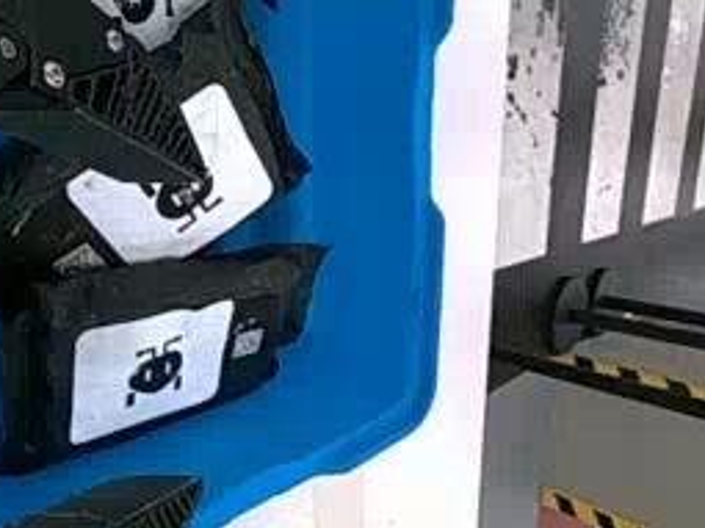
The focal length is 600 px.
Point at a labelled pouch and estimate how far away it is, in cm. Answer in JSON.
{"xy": [142, 344], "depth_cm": 22.8}
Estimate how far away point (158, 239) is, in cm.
22.7
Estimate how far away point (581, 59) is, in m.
2.168
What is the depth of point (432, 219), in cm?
30.8
